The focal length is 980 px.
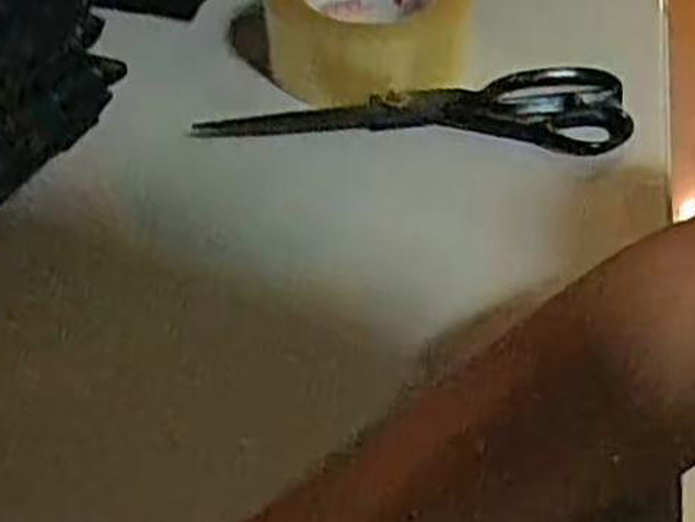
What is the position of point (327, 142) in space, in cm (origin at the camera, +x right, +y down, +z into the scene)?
(-1.1, -6.3, 52.0)

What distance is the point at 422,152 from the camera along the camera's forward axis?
20.37 inches

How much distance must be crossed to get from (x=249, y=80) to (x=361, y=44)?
88 mm

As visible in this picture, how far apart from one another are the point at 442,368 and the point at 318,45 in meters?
0.233

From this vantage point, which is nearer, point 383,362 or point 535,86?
point 383,362

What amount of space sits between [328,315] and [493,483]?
190 millimetres

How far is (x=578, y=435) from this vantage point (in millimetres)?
327

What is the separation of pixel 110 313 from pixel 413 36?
0.219 m

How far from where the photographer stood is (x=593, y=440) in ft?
1.074

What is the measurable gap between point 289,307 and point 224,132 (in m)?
0.108

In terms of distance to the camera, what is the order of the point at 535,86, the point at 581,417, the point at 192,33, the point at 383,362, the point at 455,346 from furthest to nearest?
the point at 192,33 > the point at 535,86 > the point at 383,362 > the point at 455,346 > the point at 581,417

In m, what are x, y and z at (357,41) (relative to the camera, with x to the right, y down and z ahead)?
(0.006, -0.121, 0.538)

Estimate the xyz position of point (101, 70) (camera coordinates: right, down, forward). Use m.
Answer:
(-0.127, -0.099, 0.520)

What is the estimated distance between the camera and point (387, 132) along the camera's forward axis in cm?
52.8

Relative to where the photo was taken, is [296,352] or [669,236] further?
[296,352]

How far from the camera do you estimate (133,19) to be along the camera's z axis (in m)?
0.638

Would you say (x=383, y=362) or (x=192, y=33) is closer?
(x=383, y=362)

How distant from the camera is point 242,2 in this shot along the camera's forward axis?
24.43 inches

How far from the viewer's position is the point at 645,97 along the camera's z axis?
1041mm

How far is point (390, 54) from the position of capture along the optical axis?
54.5cm

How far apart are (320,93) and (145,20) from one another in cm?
14.0

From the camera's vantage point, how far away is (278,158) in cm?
52.4

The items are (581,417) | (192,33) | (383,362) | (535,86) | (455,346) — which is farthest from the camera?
(192,33)
